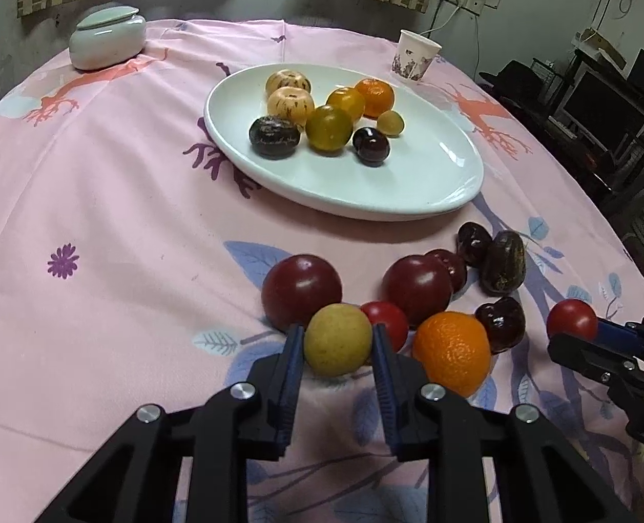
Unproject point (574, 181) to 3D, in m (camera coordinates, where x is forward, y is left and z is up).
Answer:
(0.373, -0.403, 0.125)

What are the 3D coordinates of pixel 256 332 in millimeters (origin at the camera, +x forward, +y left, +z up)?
(153, 33, -35)

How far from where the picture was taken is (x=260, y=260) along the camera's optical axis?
0.181 m

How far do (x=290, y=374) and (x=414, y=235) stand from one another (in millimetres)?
157

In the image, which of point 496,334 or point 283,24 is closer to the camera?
point 496,334

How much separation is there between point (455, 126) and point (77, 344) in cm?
37.5

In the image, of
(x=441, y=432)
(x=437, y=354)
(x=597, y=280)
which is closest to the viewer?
(x=441, y=432)

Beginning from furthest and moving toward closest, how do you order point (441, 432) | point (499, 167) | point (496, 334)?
point (499, 167)
point (496, 334)
point (441, 432)

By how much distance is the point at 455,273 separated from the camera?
0.180 meters

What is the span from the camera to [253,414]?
7.7 centimetres

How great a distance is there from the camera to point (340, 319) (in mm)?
115

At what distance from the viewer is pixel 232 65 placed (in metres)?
0.328

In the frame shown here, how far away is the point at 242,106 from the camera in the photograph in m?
0.263

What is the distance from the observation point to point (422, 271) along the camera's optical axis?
159 mm

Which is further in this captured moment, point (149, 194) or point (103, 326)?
point (149, 194)

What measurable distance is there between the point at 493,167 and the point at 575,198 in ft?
0.512

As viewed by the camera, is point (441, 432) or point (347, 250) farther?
point (347, 250)

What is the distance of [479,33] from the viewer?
0.966m

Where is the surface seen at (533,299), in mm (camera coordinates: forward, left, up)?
(209, -168, -32)

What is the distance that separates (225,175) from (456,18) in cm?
130.9

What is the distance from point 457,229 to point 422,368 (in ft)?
0.577

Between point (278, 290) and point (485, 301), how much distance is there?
0.479 ft

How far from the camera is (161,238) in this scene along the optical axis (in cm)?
17.5
